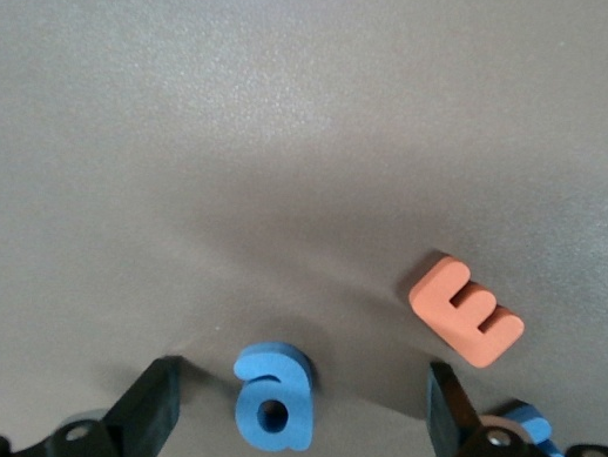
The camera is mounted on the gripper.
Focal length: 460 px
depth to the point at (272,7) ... 0.13 m
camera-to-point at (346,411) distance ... 0.15 m
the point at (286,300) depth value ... 0.15 m
